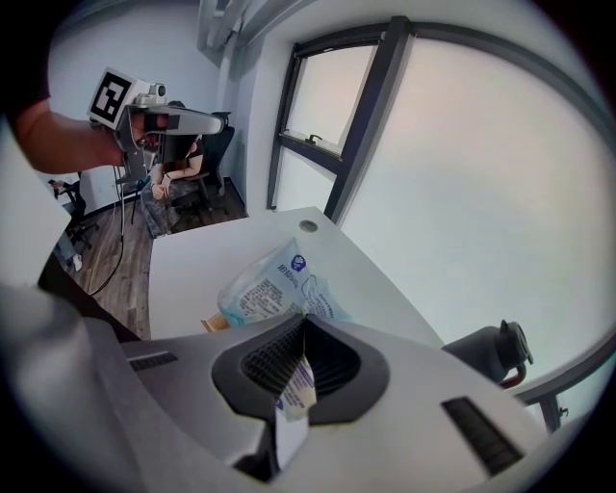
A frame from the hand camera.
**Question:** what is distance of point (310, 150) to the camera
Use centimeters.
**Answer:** 91 cm.

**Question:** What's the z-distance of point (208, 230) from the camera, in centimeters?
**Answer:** 38 cm.

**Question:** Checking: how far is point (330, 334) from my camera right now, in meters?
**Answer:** 0.08 m.

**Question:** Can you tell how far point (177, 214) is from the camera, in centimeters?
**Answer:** 130 cm.

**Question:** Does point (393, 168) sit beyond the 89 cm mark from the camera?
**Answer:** No.

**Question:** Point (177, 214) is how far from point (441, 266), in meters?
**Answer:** 2.22 m.

